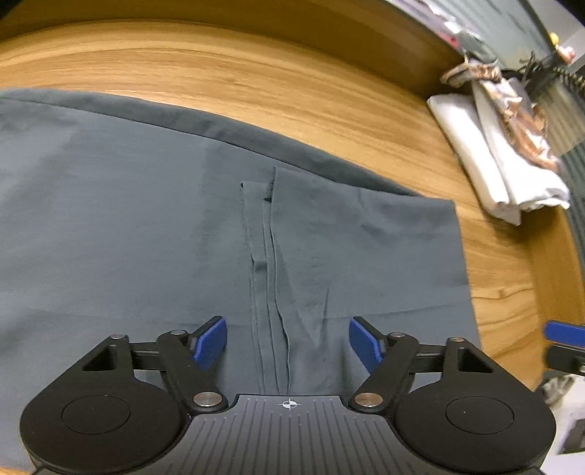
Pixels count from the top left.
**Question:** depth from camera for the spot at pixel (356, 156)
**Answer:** The spot at pixel (356, 156) sits about 268 mm away.

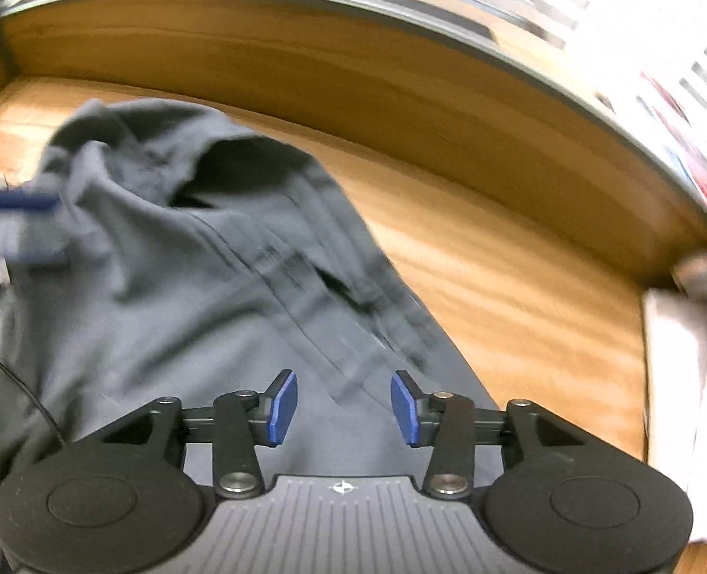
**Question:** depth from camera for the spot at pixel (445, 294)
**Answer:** The spot at pixel (445, 294) sits about 248 mm away.

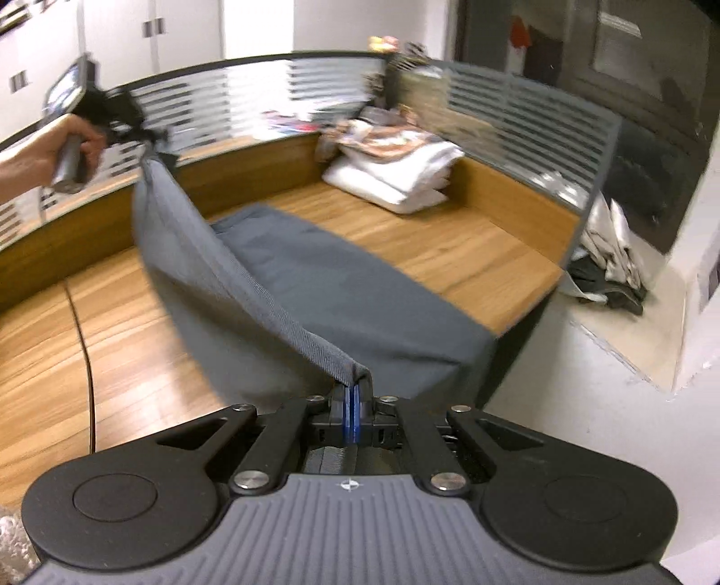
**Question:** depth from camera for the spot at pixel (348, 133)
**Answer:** The spot at pixel (348, 133) sits about 727 mm away.

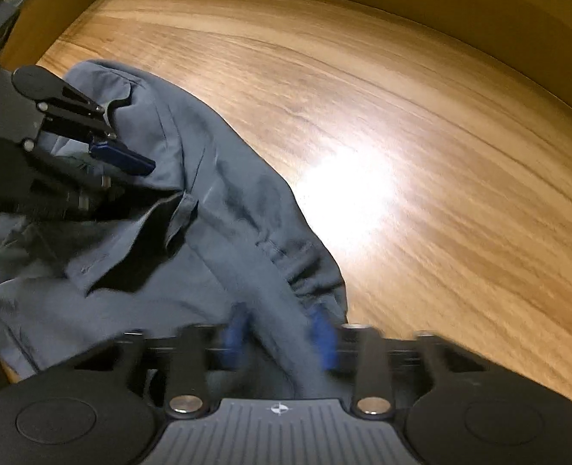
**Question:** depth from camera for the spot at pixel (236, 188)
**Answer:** The spot at pixel (236, 188) sits about 181 mm away.

